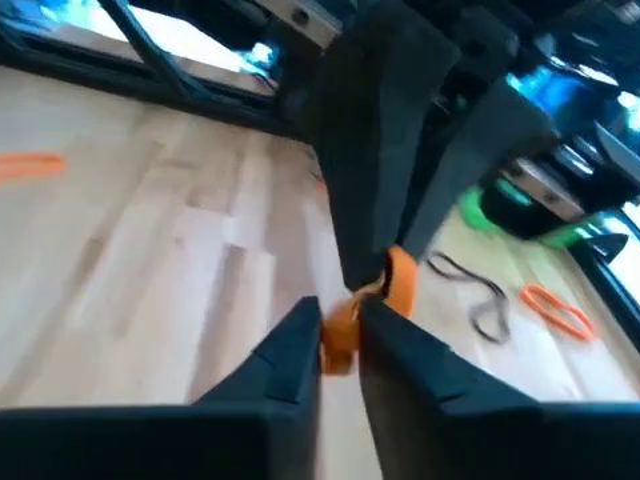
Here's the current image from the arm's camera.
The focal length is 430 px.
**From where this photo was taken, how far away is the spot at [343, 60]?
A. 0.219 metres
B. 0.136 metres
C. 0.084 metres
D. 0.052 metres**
B

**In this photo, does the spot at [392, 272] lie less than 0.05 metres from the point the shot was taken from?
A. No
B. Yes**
A

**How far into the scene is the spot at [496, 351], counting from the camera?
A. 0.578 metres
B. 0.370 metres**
B

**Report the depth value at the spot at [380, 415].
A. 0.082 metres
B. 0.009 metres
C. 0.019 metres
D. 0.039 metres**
A

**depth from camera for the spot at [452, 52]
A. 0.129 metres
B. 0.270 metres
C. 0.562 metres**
A

